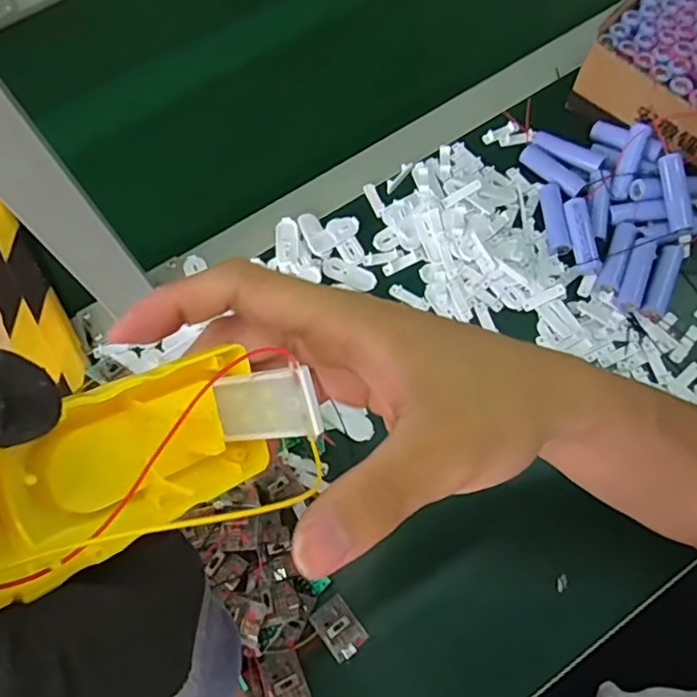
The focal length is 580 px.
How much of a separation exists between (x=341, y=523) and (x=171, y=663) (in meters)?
0.06

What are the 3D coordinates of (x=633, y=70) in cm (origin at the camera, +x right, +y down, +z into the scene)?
(23.2, -22.6, 47.4)

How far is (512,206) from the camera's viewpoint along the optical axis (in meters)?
0.52

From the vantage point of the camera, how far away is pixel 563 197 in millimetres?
515

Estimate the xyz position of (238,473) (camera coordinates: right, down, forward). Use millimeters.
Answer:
(-34, 39, 180)

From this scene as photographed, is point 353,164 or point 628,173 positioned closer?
point 628,173

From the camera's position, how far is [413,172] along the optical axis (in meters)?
0.54

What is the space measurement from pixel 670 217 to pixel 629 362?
0.13 metres

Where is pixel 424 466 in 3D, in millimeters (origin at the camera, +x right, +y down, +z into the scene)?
(22, 35, 171)

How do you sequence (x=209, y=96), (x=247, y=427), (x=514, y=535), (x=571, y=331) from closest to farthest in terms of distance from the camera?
(x=247, y=427) → (x=571, y=331) → (x=514, y=535) → (x=209, y=96)

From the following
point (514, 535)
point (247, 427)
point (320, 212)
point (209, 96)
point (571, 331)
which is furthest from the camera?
point (209, 96)

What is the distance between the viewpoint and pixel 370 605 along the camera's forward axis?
66.6 cm

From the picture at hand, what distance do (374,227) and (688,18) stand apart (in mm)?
312

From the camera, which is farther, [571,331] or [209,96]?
[209,96]

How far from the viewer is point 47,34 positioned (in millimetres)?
634

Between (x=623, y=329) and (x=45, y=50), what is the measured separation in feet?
2.15

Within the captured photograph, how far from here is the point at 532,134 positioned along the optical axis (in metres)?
0.53

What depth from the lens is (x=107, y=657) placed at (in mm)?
128

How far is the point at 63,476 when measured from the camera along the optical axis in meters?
0.15

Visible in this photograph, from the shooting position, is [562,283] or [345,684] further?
[345,684]

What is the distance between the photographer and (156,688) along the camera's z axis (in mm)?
140

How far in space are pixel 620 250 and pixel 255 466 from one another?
1.349 feet

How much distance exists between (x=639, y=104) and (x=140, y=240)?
588 millimetres
